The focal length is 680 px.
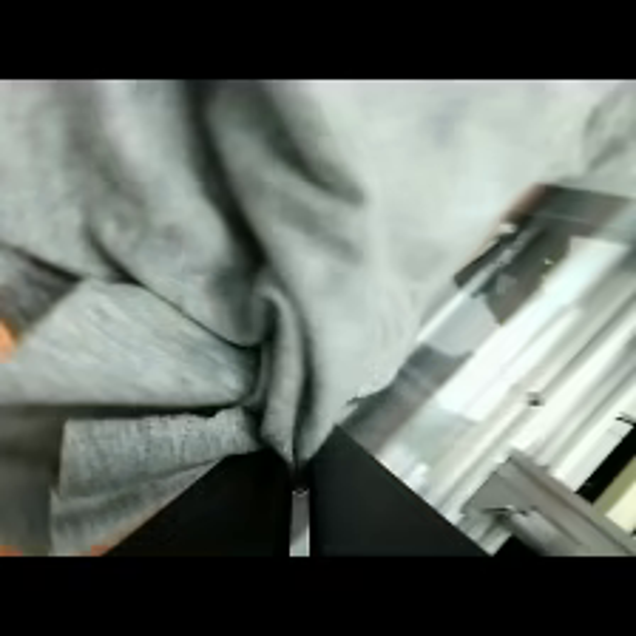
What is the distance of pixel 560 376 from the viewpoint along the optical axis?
0.417 m

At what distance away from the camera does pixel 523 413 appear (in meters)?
0.414

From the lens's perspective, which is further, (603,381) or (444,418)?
(603,381)

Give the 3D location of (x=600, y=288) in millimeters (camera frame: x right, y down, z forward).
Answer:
(176, -23, 393)

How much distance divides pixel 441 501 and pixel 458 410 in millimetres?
78

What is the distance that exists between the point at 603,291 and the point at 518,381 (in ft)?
0.243

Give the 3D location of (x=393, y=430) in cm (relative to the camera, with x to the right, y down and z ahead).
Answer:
(4.7, 4.9, 32.8)

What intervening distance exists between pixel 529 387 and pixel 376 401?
5.07 inches

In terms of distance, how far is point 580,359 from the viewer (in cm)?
41.7

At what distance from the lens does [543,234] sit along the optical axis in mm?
324

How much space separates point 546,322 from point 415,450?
100 mm

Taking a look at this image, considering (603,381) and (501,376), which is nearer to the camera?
(501,376)

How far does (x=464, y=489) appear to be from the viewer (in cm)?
40.4

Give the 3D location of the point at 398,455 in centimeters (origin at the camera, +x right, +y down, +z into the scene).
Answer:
(5.2, 6.4, 34.3)

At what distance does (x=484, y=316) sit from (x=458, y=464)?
11.3cm

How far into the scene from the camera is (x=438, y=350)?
0.324 metres

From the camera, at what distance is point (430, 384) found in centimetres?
33.0

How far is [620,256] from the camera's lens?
0.383m

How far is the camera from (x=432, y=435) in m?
0.356

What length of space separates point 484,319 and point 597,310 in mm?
127
